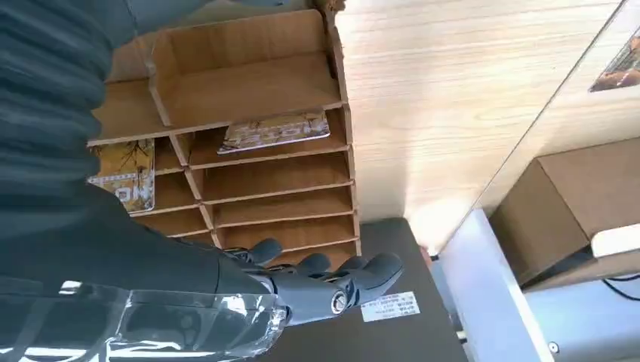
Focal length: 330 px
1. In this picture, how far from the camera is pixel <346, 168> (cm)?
About 22.3 centimeters
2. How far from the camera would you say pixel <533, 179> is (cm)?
About 42.0 centimeters
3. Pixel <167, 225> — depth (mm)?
About 234 millimeters
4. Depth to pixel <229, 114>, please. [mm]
About 188 millimeters
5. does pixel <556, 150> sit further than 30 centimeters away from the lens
Yes
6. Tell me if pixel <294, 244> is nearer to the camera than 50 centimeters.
Yes
